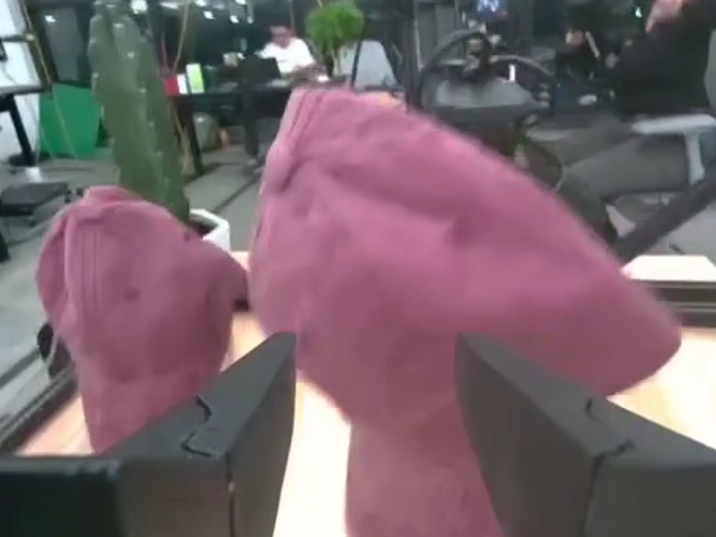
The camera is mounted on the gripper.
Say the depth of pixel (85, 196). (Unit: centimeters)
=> 39.0 cm
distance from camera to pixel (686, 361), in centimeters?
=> 51.2 cm
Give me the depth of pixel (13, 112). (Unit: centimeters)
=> 390.8 cm
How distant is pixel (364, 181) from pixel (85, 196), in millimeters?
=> 307 mm
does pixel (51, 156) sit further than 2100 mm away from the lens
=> yep
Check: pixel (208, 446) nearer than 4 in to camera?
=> yep
